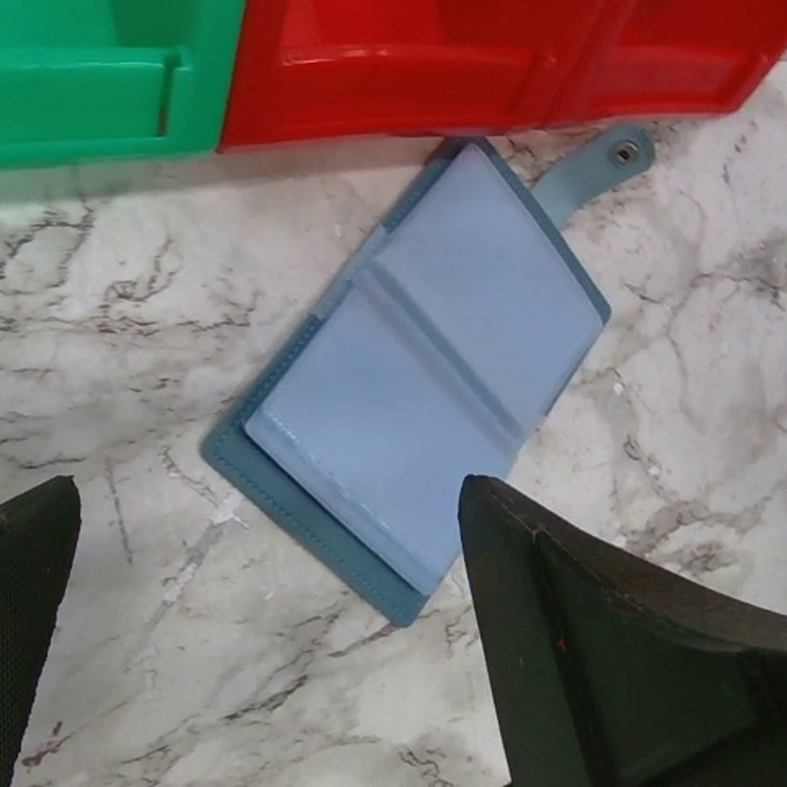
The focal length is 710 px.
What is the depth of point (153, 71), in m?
0.162
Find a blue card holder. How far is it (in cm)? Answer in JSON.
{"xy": [405, 392], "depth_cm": 24.7}
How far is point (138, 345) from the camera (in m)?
0.208
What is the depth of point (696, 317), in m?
0.336
